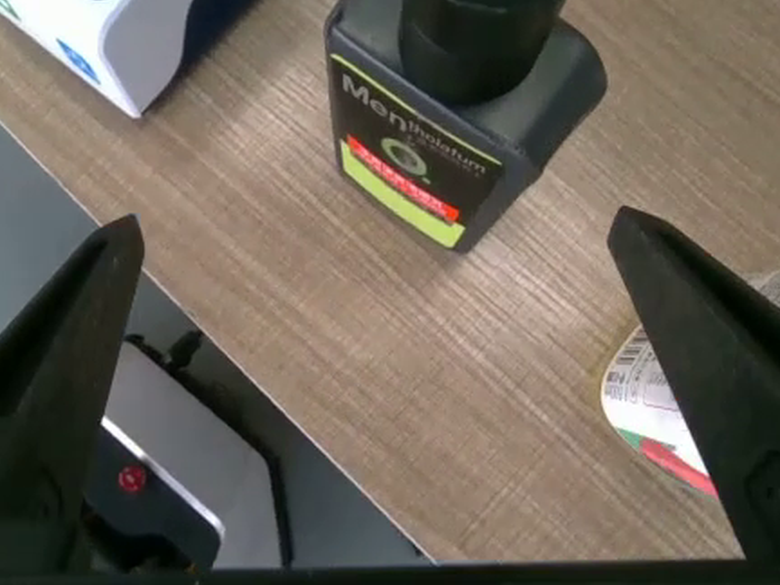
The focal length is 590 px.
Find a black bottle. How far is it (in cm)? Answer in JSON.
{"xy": [466, 76], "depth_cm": 11.4}
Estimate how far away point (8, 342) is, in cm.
8.3
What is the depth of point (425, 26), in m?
0.105
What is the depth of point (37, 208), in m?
1.022
